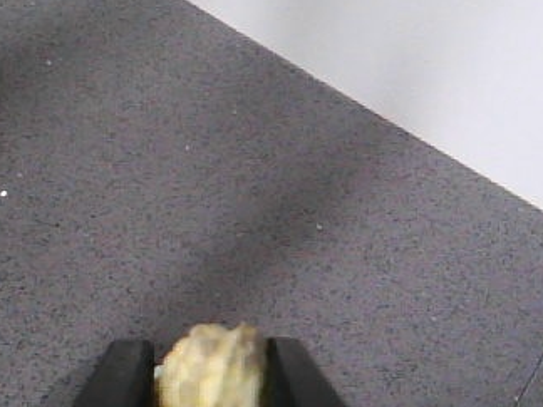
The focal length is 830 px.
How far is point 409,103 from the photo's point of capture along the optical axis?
27.60 inches

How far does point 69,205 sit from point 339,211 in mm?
207

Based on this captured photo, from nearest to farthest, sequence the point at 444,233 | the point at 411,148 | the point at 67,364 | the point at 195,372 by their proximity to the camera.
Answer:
1. the point at 195,372
2. the point at 67,364
3. the point at 444,233
4. the point at 411,148

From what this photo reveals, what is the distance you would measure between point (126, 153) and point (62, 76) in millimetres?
98

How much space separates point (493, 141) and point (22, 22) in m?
0.41

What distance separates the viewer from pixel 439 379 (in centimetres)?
57.6

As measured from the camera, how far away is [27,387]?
0.51 meters

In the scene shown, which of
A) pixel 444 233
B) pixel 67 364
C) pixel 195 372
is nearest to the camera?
pixel 195 372

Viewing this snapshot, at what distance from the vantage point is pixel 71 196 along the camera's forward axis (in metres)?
0.61

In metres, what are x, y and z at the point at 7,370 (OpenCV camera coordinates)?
(-0.165, 0.106, 0.515)

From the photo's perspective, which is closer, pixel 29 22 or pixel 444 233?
pixel 444 233

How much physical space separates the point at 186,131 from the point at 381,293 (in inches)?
7.96

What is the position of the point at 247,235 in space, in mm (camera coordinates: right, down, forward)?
(-17, 24, 619)

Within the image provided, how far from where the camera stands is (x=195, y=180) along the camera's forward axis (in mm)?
642

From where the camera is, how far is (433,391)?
1.869 feet

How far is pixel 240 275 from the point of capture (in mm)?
595

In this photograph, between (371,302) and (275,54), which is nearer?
(371,302)

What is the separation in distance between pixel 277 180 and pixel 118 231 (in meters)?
0.14

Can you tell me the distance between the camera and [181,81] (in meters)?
0.71

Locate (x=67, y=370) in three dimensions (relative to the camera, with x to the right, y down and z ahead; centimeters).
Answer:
(-12.9, 10.7, 52.4)

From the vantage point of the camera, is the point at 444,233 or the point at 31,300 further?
the point at 444,233

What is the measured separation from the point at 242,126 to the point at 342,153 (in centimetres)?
8.6

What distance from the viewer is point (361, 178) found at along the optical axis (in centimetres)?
67.7
